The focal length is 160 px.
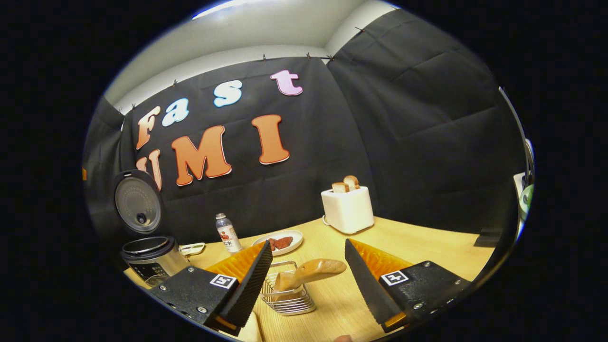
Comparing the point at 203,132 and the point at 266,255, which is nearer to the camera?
the point at 266,255

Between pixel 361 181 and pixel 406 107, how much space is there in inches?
21.44

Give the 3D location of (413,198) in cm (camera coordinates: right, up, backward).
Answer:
(53.6, -13.6, -61.5)

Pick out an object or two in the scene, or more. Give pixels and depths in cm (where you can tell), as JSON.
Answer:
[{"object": "cooker", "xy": [151, 253]}, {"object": "wooden spoon", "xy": [308, 273], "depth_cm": 12.7}, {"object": "small bottle", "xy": [227, 233], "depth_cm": 44.3}, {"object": "small dish", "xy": [192, 247], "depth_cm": 50.9}, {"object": "white toaster", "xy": [347, 208], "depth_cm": 43.7}, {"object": "wire chopstick holder", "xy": [287, 297]}]

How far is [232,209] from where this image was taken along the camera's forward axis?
0.709 m

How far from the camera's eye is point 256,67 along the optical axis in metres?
0.786

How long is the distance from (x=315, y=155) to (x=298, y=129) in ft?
0.638

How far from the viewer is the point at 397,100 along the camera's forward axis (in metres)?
0.586

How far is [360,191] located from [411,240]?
0.228 metres

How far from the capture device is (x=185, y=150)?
0.644 m

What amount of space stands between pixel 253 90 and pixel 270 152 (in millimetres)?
477

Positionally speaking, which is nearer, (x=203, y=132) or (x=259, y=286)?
(x=259, y=286)

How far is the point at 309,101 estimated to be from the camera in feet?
2.782

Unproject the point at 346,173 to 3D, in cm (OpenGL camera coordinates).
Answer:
(23.0, 0.4, -85.4)

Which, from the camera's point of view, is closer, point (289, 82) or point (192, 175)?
point (192, 175)

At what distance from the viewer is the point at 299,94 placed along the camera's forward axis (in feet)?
2.766

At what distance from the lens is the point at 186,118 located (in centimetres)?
65.6

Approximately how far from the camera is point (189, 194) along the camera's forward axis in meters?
0.647
